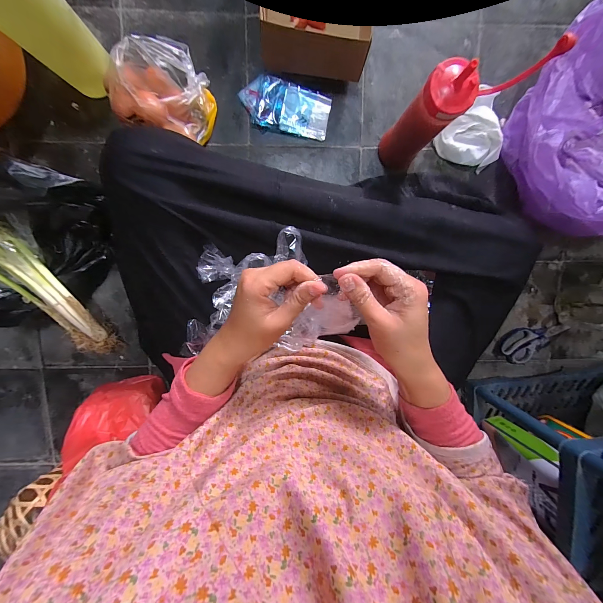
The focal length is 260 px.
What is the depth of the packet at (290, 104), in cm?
44.9
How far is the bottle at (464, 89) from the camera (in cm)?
36.2
